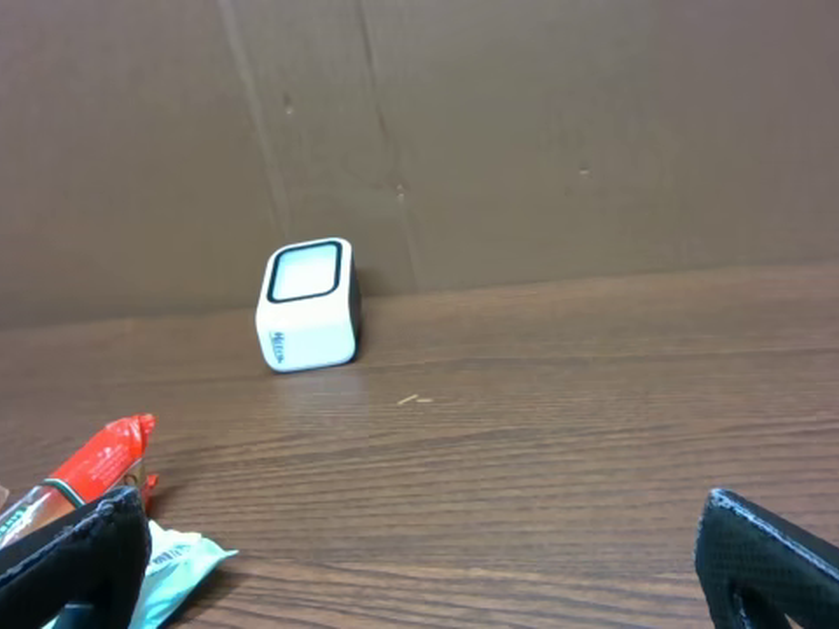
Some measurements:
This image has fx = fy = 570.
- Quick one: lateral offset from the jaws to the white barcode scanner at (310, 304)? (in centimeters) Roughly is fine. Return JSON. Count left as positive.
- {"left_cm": 10}
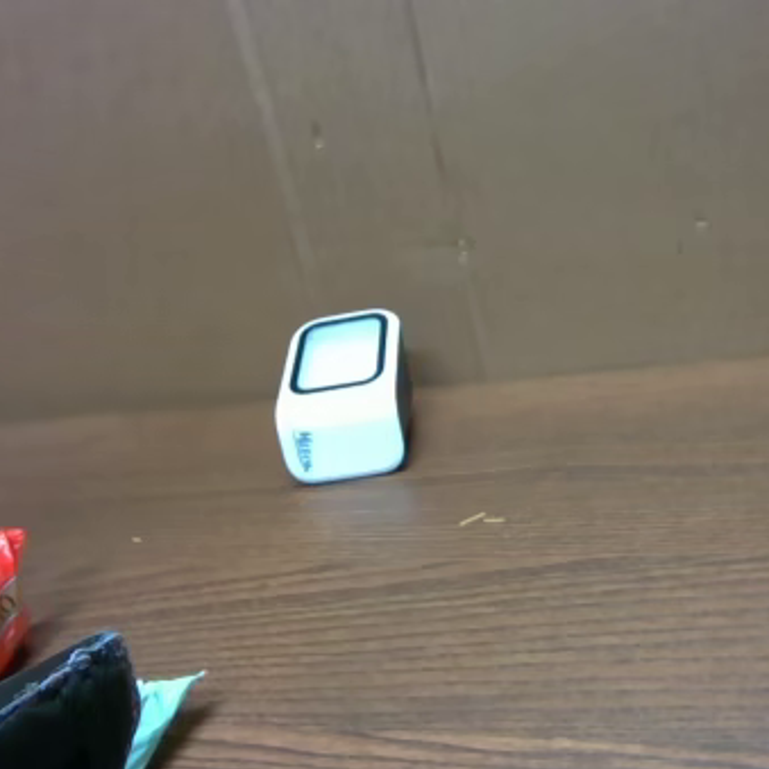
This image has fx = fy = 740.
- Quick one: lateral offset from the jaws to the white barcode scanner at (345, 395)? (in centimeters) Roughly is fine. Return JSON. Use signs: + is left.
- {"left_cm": 10}
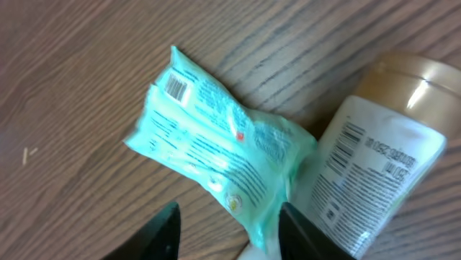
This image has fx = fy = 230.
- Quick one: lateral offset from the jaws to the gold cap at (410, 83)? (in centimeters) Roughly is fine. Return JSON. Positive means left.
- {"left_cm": -8}
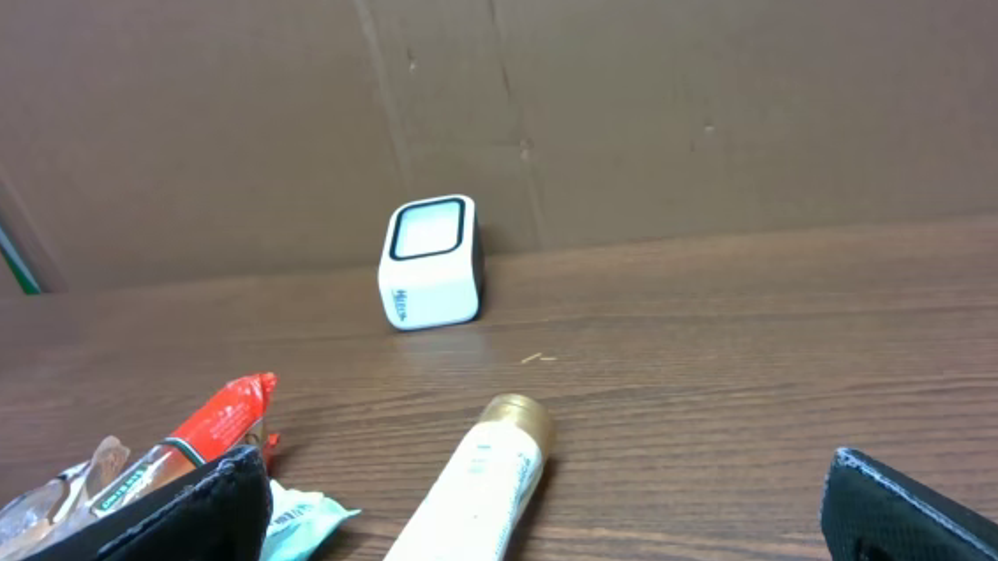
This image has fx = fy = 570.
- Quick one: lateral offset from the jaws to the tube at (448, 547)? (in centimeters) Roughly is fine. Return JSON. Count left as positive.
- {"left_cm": 5}
